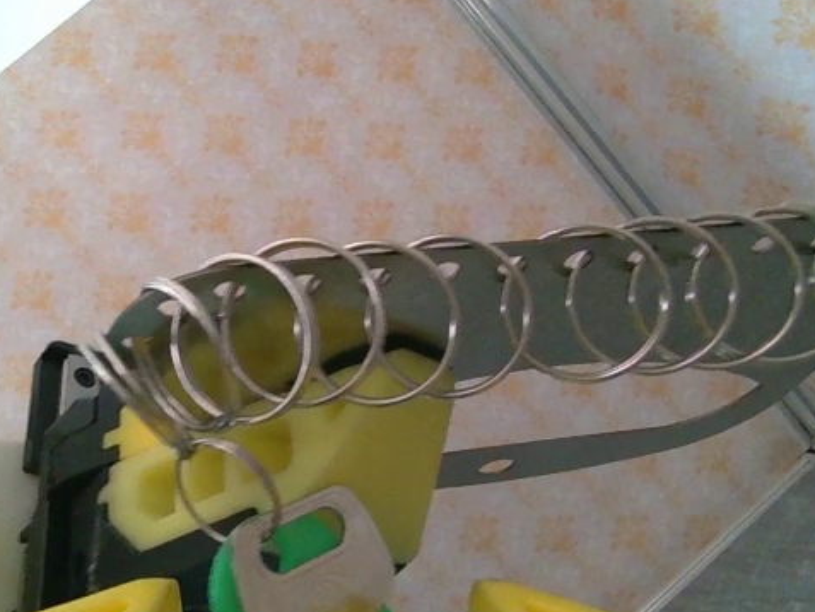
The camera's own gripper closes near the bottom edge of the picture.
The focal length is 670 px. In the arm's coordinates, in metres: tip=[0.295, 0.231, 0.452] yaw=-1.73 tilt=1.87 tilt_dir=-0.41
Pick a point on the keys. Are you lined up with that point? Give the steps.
Keys: at (344, 611)
Where the gripper would land if it went straight down: (327, 609)
Gap right in the picture ~ 0.002 m
Gap up in the picture ~ 0.000 m
Picture right, in the arm's axes = (cos(yaw), sin(yaw)) = (cos(-1.73), sin(-1.73)) = (-0.159, -0.987)
Picture up, in the arm's axes = (-sin(yaw), cos(yaw)) = (0.987, -0.159)
Move = gap right * picture right + gap up * picture up = 0.002 * (-0.159, -0.987) + 0.000 * (0.987, -0.159) = (0.000, -0.002) m
Goal = tip + move = (0.295, 0.231) + (0.000, -0.002) = (0.295, 0.229) m
Length of the move = sqrt(0.000**2 + (-0.002)**2) = 0.002 m
Lined up (within 0.02 m)? 0.002 < 0.02, so yes
